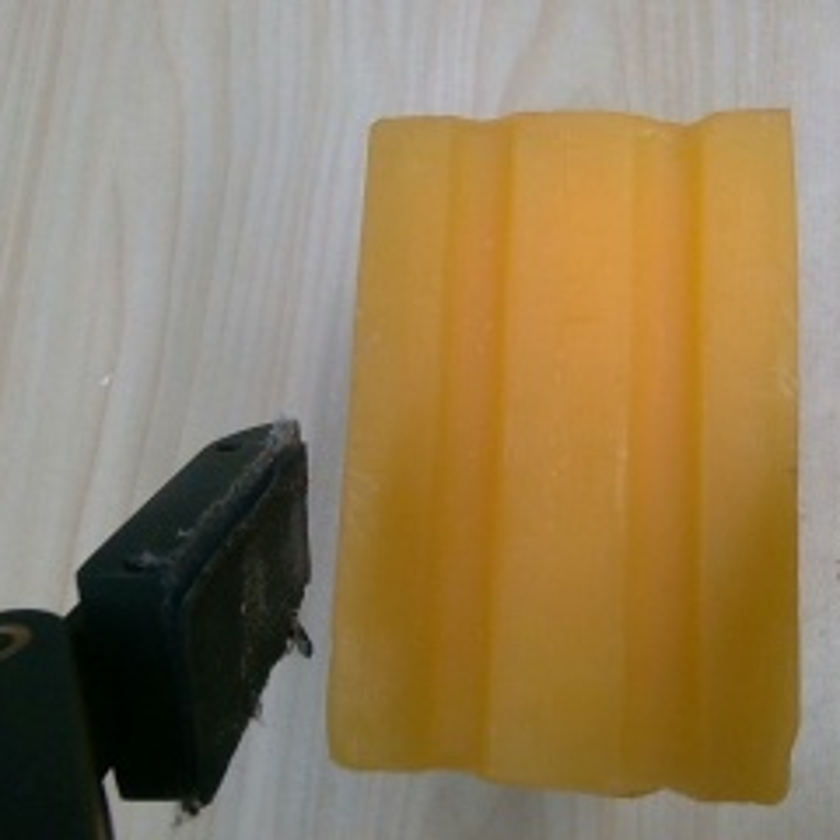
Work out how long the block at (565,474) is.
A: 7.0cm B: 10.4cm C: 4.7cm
B
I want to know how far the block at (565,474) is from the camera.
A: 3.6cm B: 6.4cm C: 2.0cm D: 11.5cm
D
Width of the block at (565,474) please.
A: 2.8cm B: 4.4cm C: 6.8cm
C
